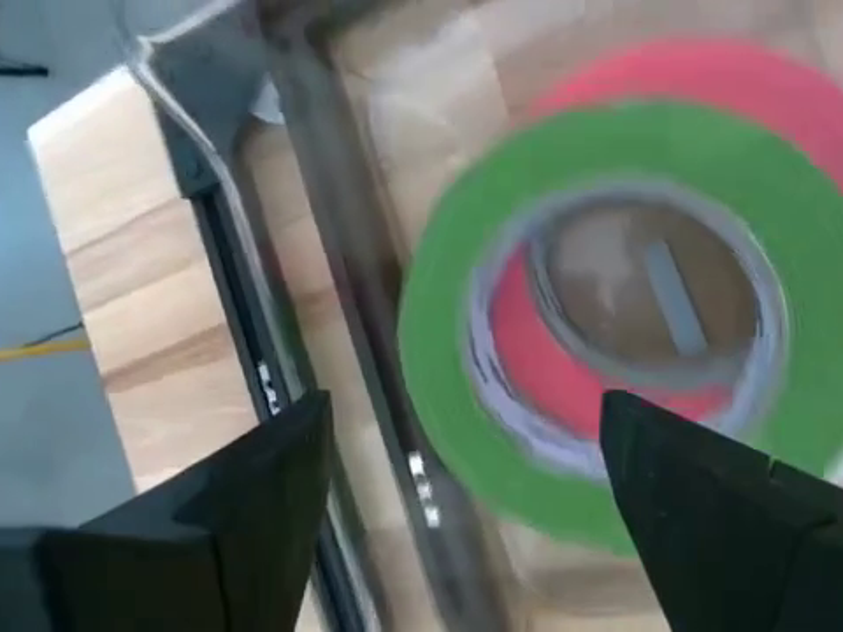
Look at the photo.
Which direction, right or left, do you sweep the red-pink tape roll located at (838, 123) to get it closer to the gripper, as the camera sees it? left
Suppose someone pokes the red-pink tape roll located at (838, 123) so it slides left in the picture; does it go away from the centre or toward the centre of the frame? toward the centre
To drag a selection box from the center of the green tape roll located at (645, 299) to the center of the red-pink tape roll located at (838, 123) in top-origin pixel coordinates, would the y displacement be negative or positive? negative
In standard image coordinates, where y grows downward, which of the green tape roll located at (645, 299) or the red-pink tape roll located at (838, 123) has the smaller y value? the red-pink tape roll
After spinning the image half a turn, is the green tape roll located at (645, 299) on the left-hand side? yes
